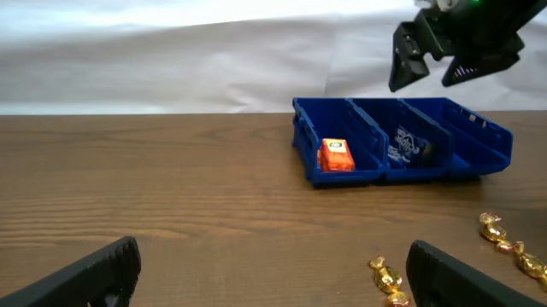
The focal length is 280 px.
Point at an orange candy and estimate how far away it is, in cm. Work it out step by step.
Pixel: (335, 158)
Endpoints: (318, 155), (350, 155)
Span in pixels = 350 - 318 = 32 px
Actual span ~ 4.5 cm
Distance = focal length * actual span / span in pixels = 280 * 4.5 / 32 = 39.4 cm
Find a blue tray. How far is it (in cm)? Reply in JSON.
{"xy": [472, 141], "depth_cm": 44.0}
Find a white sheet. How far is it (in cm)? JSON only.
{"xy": [103, 56], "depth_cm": 52.2}
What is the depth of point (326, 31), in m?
0.527
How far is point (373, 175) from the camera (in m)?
0.388
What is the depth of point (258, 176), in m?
0.428
